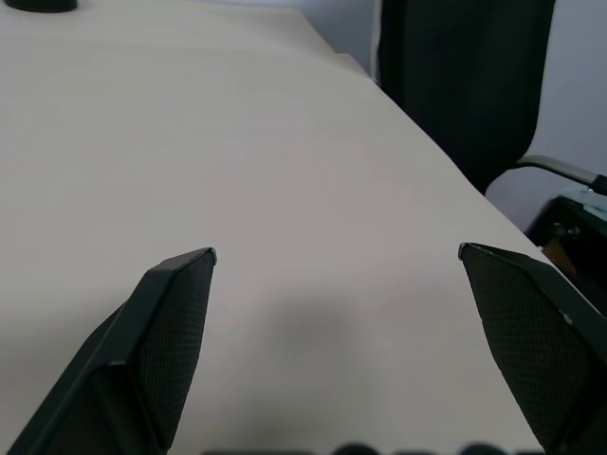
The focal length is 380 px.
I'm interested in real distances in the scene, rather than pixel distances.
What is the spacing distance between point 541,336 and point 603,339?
0.011 m

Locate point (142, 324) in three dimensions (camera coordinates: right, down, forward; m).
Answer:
(-0.027, 0.017, 0.064)

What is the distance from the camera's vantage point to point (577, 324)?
0.063 metres

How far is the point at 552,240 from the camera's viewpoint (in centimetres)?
81.0

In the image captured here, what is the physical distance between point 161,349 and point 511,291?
0.072 meters

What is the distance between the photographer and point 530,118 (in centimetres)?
78.7

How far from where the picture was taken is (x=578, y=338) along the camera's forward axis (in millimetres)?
61

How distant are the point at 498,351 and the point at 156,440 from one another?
7.5cm

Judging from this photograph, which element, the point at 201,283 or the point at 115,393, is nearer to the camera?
the point at 115,393

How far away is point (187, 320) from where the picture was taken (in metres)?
0.081

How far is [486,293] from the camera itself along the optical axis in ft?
0.294

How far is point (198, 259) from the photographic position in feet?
0.295

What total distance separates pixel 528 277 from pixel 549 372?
18mm

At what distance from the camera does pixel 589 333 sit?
61 mm

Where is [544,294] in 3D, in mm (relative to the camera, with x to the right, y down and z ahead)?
(46, 13, 69)

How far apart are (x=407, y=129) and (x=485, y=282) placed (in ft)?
0.891

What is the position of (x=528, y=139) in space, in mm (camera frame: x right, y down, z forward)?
(503, -192, 810)

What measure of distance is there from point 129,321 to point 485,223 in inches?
8.74

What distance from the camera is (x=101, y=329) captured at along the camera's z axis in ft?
0.210

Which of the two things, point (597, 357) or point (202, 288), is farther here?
point (202, 288)
